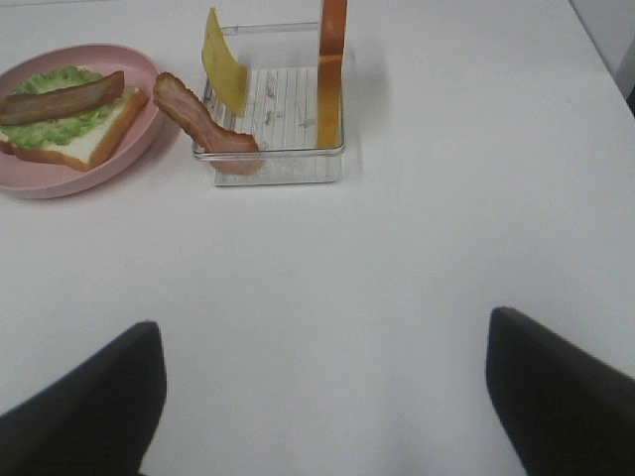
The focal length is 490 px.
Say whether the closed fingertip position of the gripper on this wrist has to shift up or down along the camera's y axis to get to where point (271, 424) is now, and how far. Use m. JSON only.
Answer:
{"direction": "down", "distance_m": 0.108}

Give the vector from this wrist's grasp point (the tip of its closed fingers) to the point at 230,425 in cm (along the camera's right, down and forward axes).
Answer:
(-5.9, 10.9, 21.8)

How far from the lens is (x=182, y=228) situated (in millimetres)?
440

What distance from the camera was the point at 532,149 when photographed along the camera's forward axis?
1.527 ft

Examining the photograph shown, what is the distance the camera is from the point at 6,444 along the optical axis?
7.1 centimetres

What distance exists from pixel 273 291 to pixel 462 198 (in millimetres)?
184

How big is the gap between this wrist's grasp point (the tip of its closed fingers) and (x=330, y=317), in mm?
263

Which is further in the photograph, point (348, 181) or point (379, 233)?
point (348, 181)

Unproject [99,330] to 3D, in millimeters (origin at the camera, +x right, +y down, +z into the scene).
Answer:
(-169, 86, 387)

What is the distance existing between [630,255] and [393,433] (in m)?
0.235

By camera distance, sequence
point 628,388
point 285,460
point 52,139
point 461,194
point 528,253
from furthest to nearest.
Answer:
1. point 52,139
2. point 461,194
3. point 528,253
4. point 285,460
5. point 628,388

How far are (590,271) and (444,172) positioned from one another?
0.144 metres

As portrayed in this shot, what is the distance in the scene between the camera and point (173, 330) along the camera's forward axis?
0.383 m

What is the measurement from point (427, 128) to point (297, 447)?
31.5 centimetres

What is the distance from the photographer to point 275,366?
1.183 feet

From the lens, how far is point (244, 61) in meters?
0.561

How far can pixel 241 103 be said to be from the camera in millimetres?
527

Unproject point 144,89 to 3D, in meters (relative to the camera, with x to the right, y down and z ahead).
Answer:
(-0.187, -0.141, 0.540)

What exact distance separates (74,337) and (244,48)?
0.341 m

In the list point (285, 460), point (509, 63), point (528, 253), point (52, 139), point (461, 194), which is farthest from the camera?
point (509, 63)

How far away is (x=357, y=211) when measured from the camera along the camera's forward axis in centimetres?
43.7

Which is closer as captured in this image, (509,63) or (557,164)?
(557,164)

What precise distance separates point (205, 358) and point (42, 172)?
265 mm

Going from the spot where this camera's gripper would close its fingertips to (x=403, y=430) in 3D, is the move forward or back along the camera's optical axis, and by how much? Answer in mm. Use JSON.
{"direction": "forward", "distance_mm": 208}

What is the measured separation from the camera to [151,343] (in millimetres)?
110

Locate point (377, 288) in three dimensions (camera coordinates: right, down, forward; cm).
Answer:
(4.8, 5.4, 39.1)
